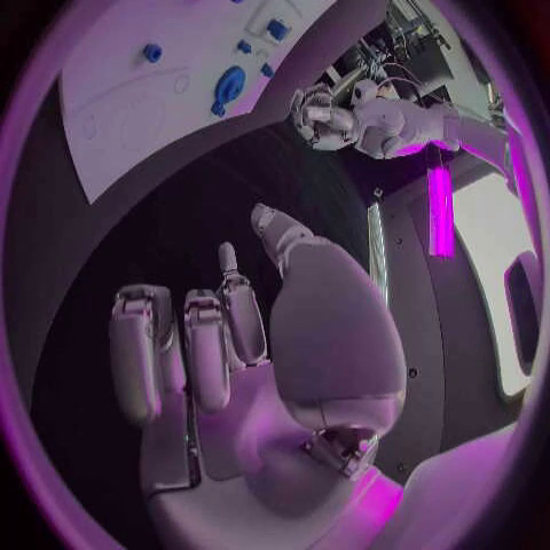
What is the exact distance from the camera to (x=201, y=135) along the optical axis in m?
0.25

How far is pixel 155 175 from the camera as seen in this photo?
211mm

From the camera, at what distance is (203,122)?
0.21 metres

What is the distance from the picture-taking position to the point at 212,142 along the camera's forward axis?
308 millimetres

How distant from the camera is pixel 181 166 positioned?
26.7cm

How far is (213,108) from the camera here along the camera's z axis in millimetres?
196

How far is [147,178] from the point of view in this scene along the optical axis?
0.20 metres

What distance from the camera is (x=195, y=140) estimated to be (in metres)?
0.25
